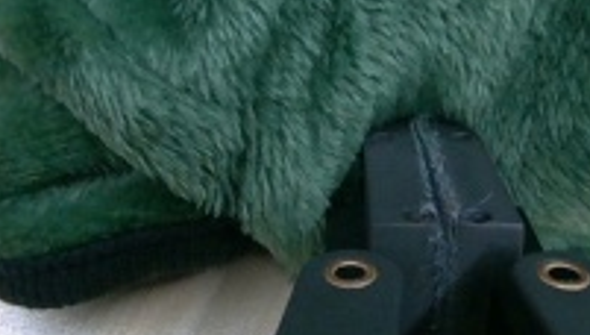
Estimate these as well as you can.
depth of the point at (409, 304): 77 mm.
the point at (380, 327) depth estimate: 63 mm.
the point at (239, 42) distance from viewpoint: 95 mm.
